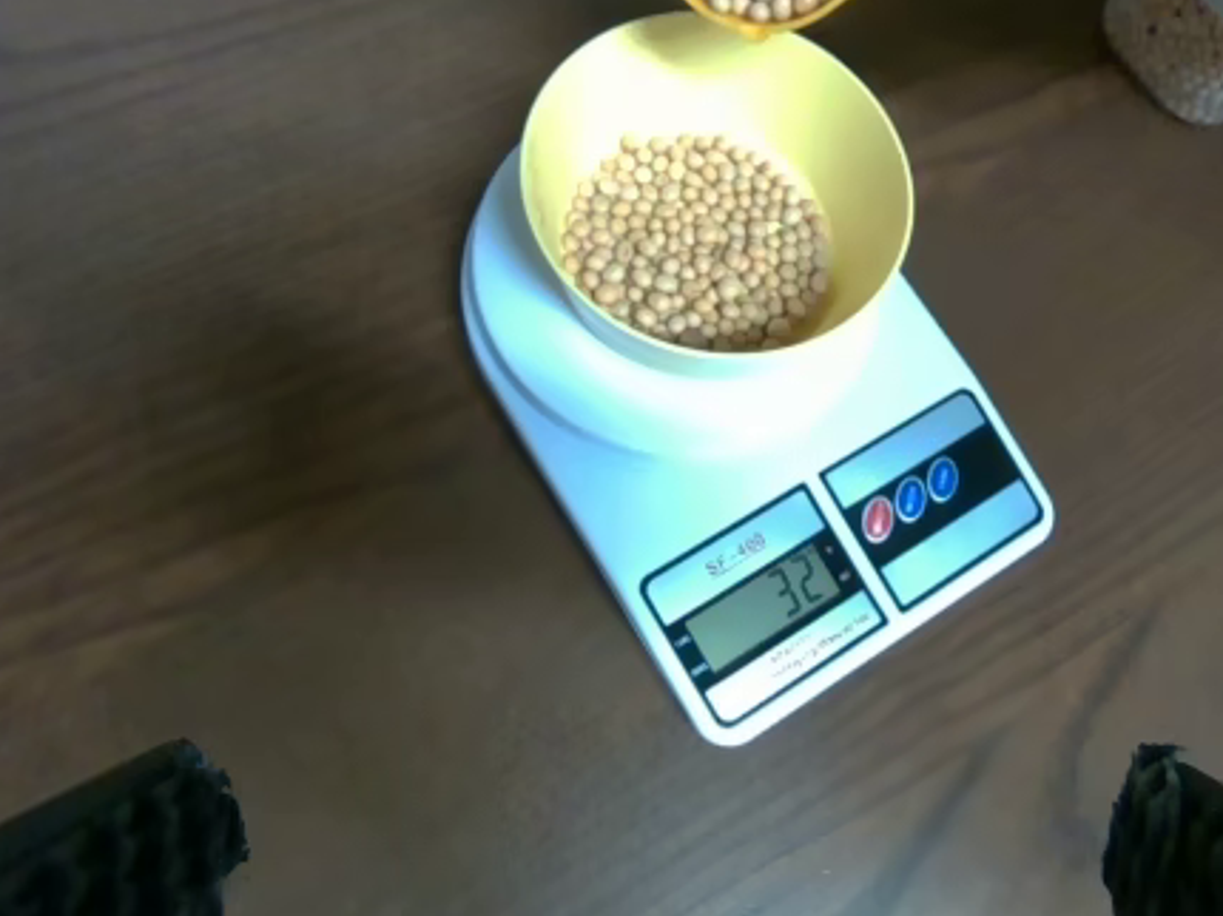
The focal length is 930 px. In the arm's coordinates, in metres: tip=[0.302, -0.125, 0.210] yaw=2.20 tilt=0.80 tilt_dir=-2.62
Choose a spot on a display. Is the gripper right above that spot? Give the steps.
Display: at (792, 587)
Where the gripper would land: (598, 806)
Error right in the picture ≈ 0.061 m
Error up in the picture ≈ 0.070 m
Picture right, in the arm's axes = (cos(yaw), sin(yaw)) = (cos(2.20), sin(2.20)) = (-0.589, 0.808)
Picture up, in the arm's axes = (-sin(yaw), cos(yaw)) = (-0.808, -0.589)
Move = error right × picture right + error up × picture up = 0.061 × (-0.589, 0.808) + 0.070 × (-0.808, -0.589) = (-0.092, 0.008) m
New position = tip + move = (0.302, -0.125) + (-0.092, 0.008) = (0.210, -0.117) m
Distance to move = √((-0.092)² + 0.008²) = 0.092 m
Lined up (within 0.02 m)? 0.092 ≥ 0.02, so no
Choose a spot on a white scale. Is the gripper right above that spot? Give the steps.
White scale: at (797, 507)
Where the gripper would land: (598, 806)
Error right in the picture ≈ 0.062 m
Error up in the picture ≈ 0.096 m
Picture right, in the arm's axes = (cos(yaw), sin(yaw)) = (cos(2.20), sin(2.20)) = (-0.589, 0.808)
Picture up, in the arm's axes = (-sin(yaw), cos(yaw)) = (-0.808, -0.589)
Move = error right × picture right + error up × picture up = 0.062 × (-0.589, 0.808) + 0.096 × (-0.808, -0.589) = (-0.114, -0.006) m
New position = tip + move = (0.302, -0.125) + (-0.114, -0.006) = (0.188, -0.131) m
Distance to move = √((-0.114)² + (-0.006)²) = 0.114 m
Lined up (within 0.02 m)? 0.114 ≥ 0.02, so no
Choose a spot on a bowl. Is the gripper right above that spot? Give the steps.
Bowl: at (669, 75)
Where the gripper would land: (598, 806)
Error right in the picture ≈ 0.011 m
Error up in the picture ≈ 0.226 m
Picture right, in the arm's axes = (cos(yaw), sin(yaw)) = (cos(2.20), sin(2.20)) = (-0.589, 0.808)
Picture up, in the arm's axes = (-sin(yaw), cos(yaw)) = (-0.808, -0.589)
Move = error right × picture right + error up × picture up = 0.011 × (-0.589, 0.808) + 0.226 × (-0.808, -0.589) = (-0.189, -0.124) m
New position = tip + move = (0.302, -0.125) + (-0.189, -0.124) = (0.113, -0.249) m
Distance to move = √((-0.189)² + (-0.124)²) = 0.226 m
Lined up (within 0.02 m)? 0.226 ≥ 0.02, so no
